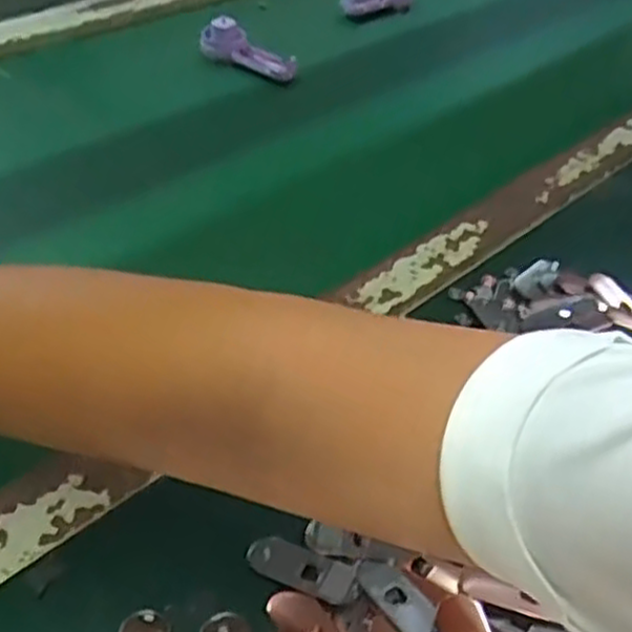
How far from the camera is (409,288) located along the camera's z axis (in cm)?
48.3

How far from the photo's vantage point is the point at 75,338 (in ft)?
0.819

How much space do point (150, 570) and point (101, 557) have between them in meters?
0.021

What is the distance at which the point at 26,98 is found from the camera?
0.653m

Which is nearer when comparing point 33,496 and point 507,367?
point 507,367

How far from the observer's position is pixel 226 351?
241 mm

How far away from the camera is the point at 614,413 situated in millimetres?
208

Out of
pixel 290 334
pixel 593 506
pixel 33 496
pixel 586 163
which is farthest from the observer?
pixel 586 163

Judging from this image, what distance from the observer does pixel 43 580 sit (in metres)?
0.317

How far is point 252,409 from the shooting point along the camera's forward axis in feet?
0.785

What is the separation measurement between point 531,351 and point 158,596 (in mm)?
183

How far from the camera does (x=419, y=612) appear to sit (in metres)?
0.305

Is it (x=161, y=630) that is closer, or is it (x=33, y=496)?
(x=161, y=630)

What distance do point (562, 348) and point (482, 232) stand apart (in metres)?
0.321

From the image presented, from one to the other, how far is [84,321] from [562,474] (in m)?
0.147

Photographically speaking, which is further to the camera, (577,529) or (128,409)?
(128,409)

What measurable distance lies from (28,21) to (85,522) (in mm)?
531

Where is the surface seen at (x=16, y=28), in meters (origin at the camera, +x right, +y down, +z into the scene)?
(-0.256, -0.245, 0.713)

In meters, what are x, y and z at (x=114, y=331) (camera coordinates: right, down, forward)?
(-0.061, 0.005, 0.246)

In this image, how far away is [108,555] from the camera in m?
0.328

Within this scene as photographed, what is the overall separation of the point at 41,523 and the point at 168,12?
1.908 ft

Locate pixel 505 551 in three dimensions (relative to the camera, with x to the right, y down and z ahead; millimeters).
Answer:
(53, 65, 218)

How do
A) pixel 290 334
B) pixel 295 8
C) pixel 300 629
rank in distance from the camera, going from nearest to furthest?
pixel 290 334, pixel 300 629, pixel 295 8
